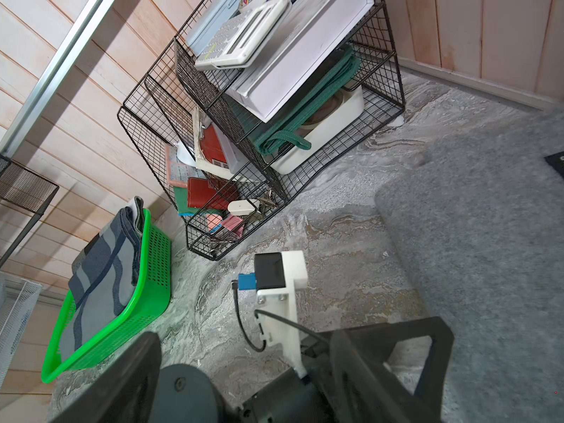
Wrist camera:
- Less than 8 inches from the camera: is that where the spot at pixel [445, 210] is?
- no
- Camera distance of the spot at pixel [258, 237]?
- 17.0 inches, roughly.
- Let me check the distance from the green basket at pixel [150, 278] to the spot at pixel [89, 238].
- Estimated: 17.4 inches.
- Estimate the distance from the camera to the spot at pixel [390, 258].
- Roughly 11.8 inches from the viewpoint.
